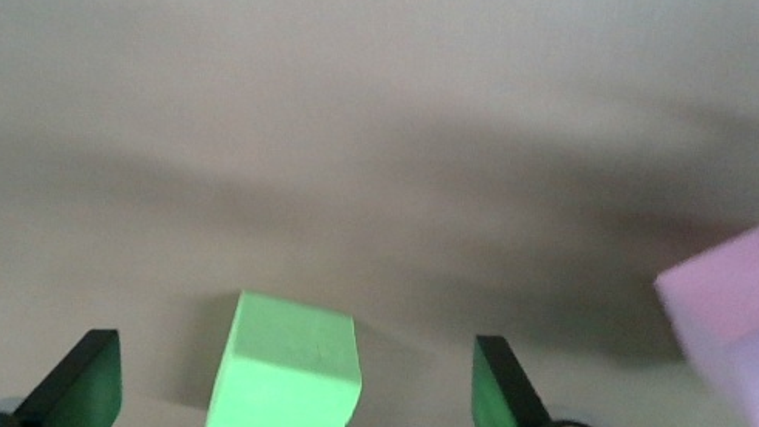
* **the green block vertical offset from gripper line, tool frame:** 0.053 meters down.
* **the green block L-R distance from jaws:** 0.013 meters left.
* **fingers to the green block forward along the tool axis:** 0.085 meters.
